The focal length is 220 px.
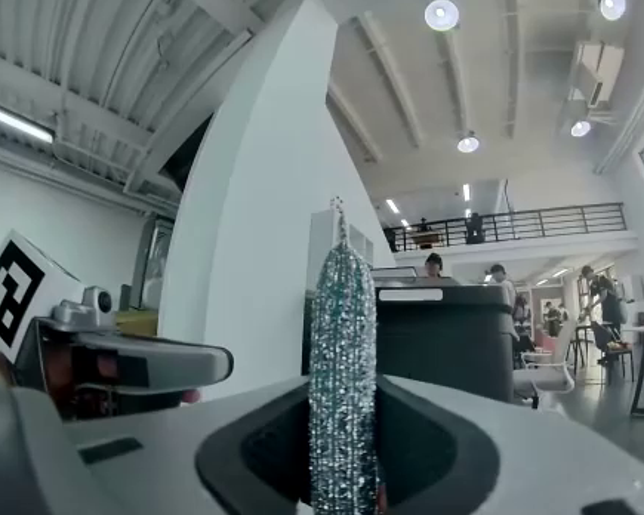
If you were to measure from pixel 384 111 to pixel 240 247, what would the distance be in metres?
6.22

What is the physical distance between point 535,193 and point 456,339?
23.764 feet

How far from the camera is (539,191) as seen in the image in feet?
14.44

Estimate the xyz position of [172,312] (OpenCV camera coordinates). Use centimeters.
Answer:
(-31.4, 11.2, 42.1)

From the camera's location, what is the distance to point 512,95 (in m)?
3.30

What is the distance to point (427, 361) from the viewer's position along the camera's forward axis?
0.43m

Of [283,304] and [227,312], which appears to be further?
[283,304]

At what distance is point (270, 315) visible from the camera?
443 mm

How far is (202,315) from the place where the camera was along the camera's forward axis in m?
0.34

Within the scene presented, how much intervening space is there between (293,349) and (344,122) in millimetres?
6370

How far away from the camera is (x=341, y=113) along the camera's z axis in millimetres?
5249

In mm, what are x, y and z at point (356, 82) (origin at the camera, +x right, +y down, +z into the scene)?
(675, -4091, 4390)

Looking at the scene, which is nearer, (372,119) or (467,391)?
(467,391)

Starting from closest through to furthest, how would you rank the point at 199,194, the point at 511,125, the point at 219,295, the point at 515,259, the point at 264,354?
the point at 219,295 → the point at 264,354 → the point at 199,194 → the point at 511,125 → the point at 515,259

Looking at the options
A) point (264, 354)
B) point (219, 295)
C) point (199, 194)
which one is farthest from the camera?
point (199, 194)

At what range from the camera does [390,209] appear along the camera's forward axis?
6.94 m

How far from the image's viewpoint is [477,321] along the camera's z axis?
0.42 meters

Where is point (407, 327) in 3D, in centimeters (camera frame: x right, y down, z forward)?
(19.5, 16.2, 46.9)

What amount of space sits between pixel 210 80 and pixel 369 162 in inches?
235.54

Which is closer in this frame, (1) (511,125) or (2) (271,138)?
(2) (271,138)

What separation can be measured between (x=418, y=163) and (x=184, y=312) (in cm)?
701.3

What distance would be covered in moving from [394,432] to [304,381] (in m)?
0.05

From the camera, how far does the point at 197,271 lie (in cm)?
37.9
